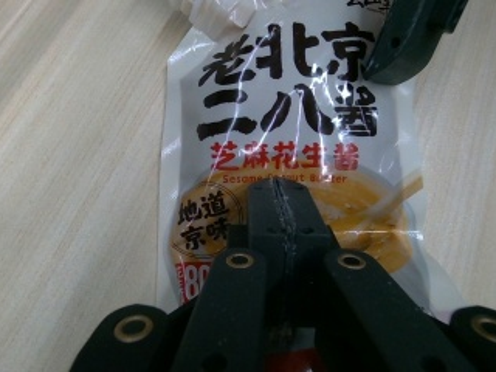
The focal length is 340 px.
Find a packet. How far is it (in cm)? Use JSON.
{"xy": [278, 112], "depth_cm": 10.5}
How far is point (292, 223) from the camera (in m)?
0.078
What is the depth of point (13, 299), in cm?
10.1
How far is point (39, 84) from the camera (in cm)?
12.3
